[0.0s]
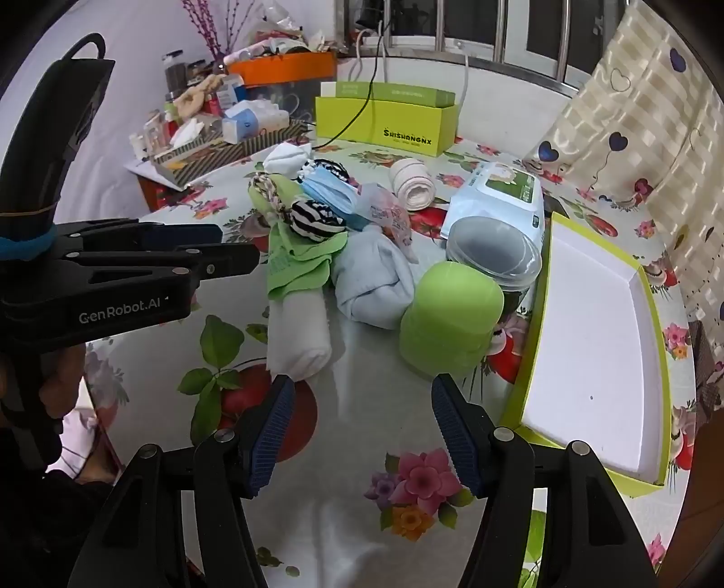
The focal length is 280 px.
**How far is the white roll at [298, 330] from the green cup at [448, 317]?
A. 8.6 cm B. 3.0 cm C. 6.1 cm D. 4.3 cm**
A

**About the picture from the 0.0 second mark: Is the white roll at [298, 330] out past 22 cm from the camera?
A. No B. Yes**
A

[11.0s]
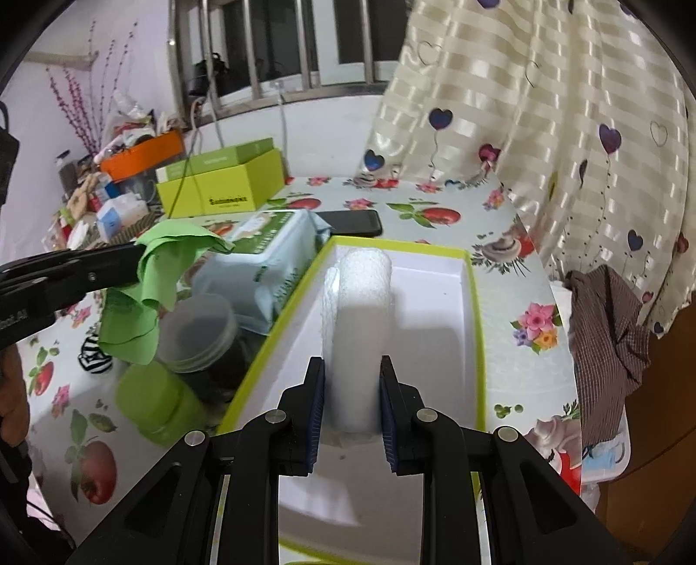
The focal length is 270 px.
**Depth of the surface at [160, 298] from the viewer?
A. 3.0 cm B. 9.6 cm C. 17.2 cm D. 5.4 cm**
B

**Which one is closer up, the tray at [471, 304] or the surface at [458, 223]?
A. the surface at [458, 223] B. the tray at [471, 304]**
B

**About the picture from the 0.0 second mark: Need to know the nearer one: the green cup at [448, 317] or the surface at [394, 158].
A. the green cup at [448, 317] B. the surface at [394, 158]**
A

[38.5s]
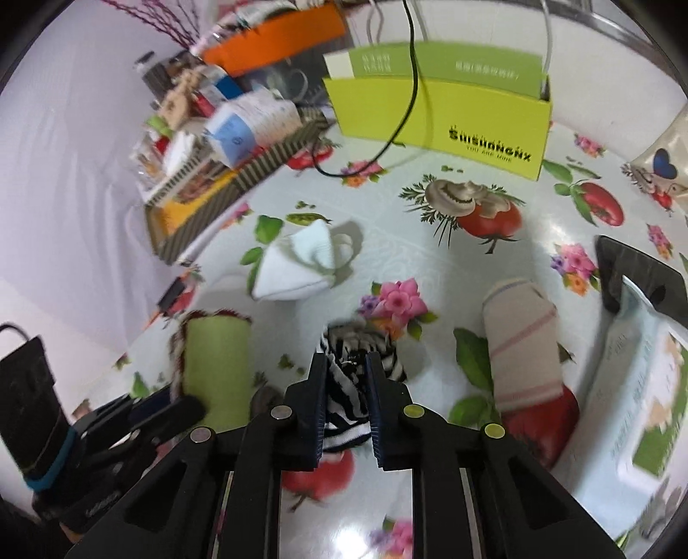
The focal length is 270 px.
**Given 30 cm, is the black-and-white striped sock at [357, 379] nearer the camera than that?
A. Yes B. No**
A

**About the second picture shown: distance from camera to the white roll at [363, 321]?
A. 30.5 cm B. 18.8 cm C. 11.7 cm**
C

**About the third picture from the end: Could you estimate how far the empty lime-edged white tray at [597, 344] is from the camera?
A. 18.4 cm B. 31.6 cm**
A

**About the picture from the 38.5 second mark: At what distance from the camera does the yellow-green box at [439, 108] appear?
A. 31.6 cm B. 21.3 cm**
B

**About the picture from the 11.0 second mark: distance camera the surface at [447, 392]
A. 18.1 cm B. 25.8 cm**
A

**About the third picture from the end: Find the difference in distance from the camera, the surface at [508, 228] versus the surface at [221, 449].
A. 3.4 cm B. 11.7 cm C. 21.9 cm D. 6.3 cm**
B

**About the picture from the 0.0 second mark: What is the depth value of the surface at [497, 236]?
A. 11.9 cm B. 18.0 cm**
B

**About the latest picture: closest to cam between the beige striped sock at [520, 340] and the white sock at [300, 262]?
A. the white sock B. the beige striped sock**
B

